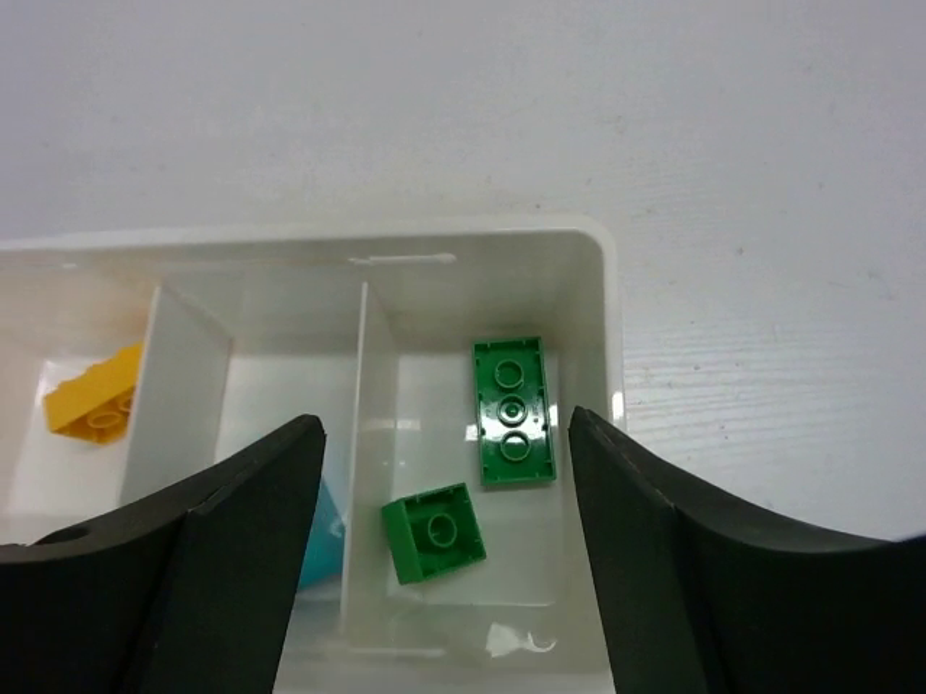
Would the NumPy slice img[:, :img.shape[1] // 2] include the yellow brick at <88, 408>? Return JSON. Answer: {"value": "yes"}
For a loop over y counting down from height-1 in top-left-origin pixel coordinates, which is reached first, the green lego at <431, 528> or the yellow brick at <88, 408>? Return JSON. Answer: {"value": "the green lego"}
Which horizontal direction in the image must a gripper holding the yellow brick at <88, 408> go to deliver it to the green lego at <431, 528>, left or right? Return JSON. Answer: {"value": "right"}
